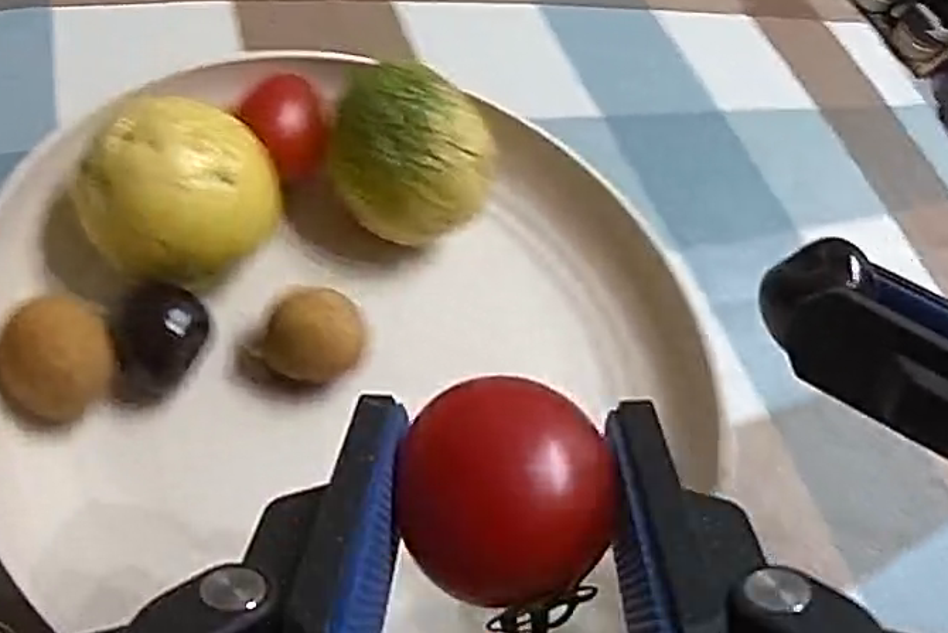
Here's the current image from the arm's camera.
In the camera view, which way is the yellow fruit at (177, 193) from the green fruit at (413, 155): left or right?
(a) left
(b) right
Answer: a
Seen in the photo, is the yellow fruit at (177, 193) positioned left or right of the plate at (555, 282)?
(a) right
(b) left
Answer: b
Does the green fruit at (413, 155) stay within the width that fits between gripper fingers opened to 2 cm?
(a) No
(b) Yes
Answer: a
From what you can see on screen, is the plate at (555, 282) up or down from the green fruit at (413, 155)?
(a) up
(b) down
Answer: b
